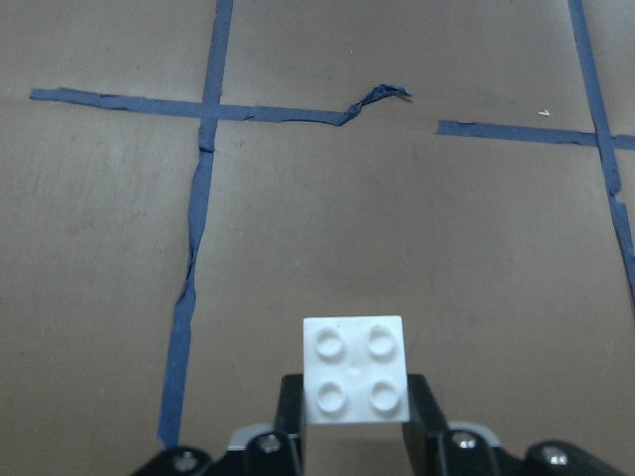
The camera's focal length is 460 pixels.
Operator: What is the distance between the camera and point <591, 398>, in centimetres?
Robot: Approx. 22.8 cm
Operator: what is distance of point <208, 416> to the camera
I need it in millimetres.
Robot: Approx. 212 mm
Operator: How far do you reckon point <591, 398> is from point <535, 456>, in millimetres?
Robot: Approx. 153 mm
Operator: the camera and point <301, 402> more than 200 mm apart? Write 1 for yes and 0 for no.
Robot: 0
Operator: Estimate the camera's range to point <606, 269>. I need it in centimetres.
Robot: Approx. 25.3 cm
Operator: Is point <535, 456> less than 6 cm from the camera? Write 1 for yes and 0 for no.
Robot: 0
